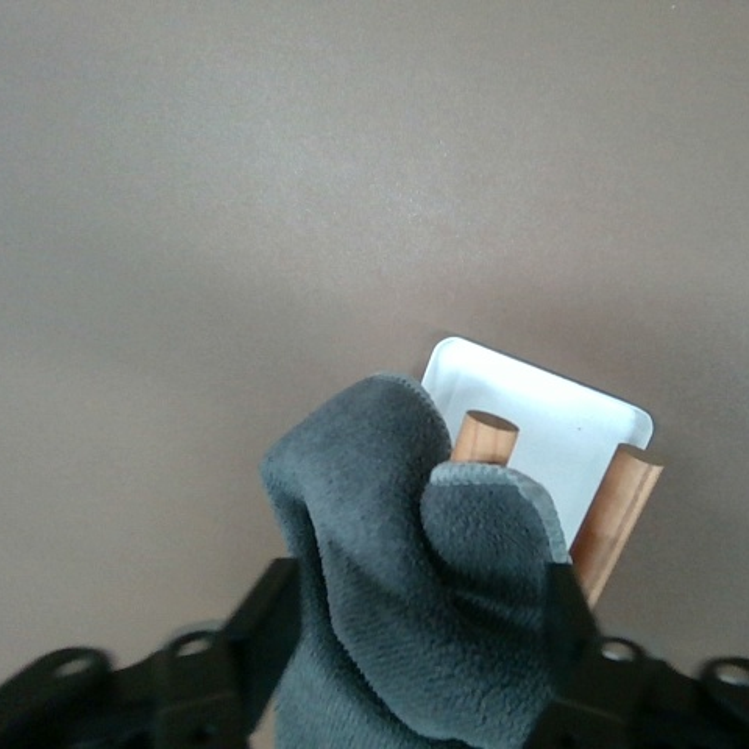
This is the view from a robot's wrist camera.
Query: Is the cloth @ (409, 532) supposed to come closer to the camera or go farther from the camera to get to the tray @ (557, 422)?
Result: farther
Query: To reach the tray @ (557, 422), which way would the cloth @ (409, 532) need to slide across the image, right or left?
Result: right
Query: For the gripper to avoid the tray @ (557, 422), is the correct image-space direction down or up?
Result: down
